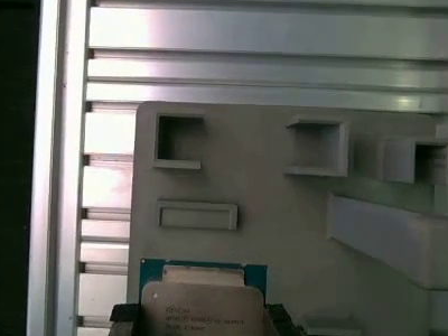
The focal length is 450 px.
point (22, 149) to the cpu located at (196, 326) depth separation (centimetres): 95.7
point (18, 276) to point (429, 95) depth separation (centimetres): 77.0
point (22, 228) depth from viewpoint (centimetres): 111.3
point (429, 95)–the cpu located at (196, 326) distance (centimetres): 27.1
